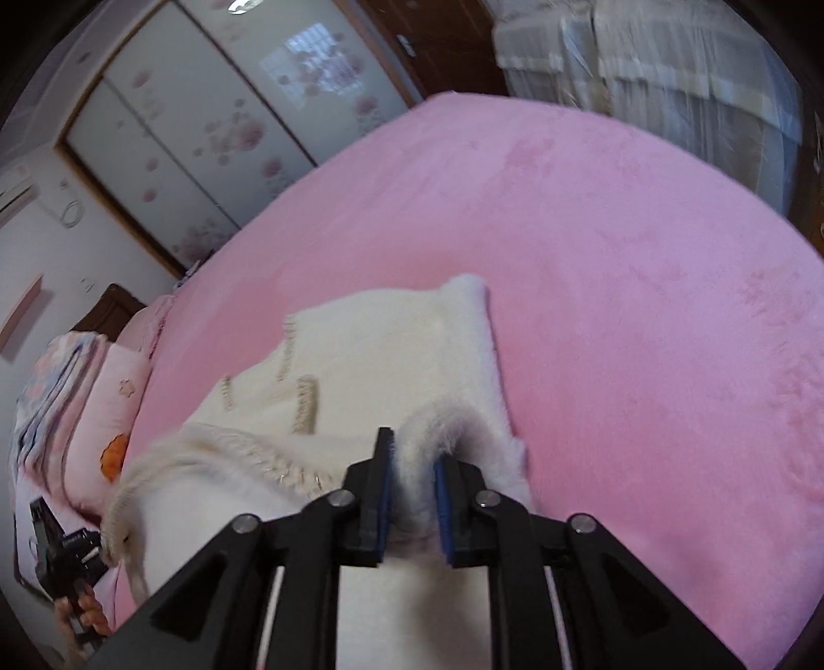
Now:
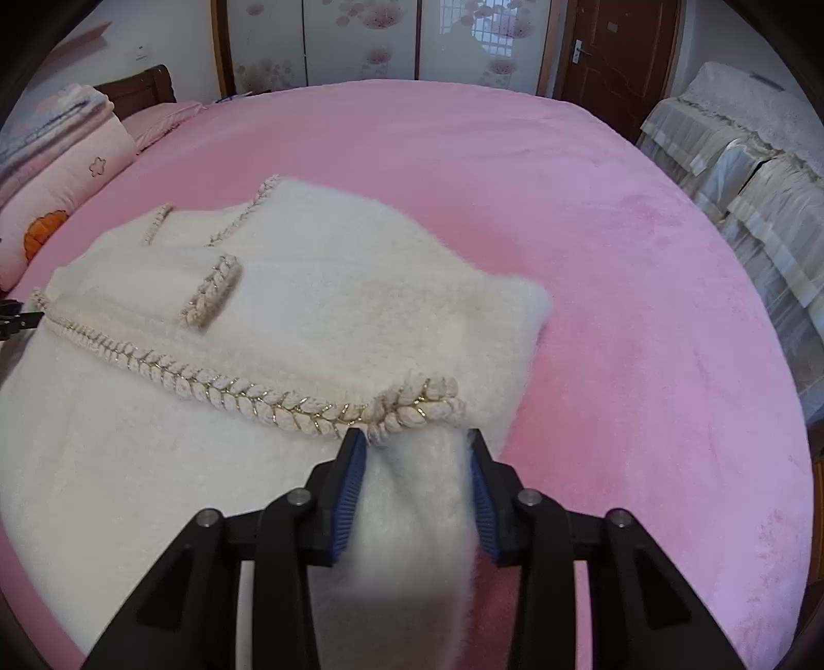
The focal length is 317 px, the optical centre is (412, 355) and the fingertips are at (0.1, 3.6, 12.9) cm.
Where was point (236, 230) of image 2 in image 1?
[290, 361]
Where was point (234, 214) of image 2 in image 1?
[279, 354]
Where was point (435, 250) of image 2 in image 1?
[407, 296]
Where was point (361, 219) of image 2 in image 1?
[359, 307]
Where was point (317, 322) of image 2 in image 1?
[373, 378]
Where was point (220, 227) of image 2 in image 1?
[277, 367]
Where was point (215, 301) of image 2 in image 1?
[312, 404]
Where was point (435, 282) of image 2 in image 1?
[416, 315]
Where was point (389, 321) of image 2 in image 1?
[405, 355]
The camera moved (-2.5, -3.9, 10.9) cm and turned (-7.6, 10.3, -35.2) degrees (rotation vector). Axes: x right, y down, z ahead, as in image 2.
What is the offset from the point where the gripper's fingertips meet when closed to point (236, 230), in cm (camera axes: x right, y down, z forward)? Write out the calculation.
Match in image 1: (290, 361)
Lens distortion: too large to triangulate
Depth by eye: about 22.0 cm
Right of the camera: about -14.7 cm
Down from the camera: about -10.4 cm
Offset = (right, down, depth) - fingertips = (-14.7, -10.4, 22.0) - (0.1, 3.6, 12.9) = (-14.8, -14.0, 9.1) cm
Between the fingers? no
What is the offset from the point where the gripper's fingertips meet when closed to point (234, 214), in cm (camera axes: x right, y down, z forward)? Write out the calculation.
Match in image 1: (279, 354)
Lens distortion: too large to triangulate
Depth by eye: about 24.0 cm
Right of the camera: about -16.6 cm
Down from the camera: about -13.1 cm
Offset = (right, down, depth) - fingertips = (-16.6, -13.1, 24.0) - (0.1, 3.6, 12.9) = (-16.7, -16.7, 11.1) cm
Between the fingers? no
